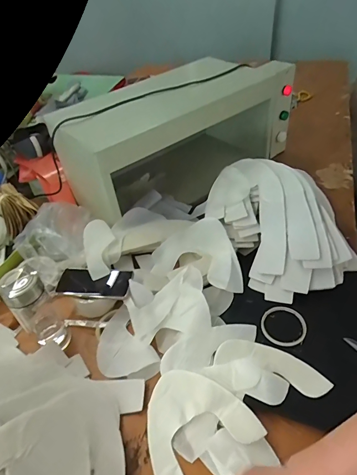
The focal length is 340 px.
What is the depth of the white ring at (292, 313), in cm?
68.4
